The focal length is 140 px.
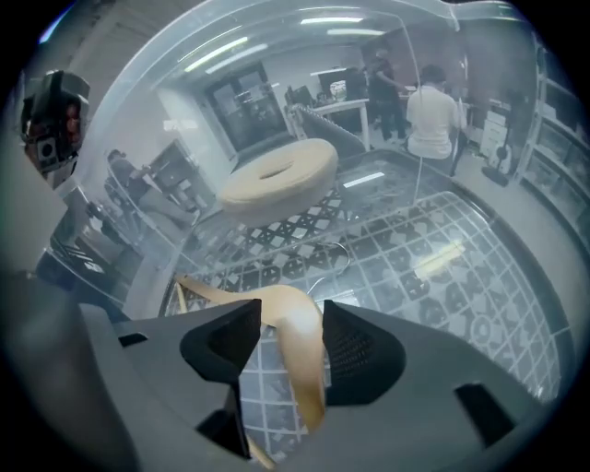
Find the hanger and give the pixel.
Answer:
[295,341]

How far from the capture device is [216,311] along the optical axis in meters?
0.051

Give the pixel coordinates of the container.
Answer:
(442, 277)

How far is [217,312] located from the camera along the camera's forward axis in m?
0.050
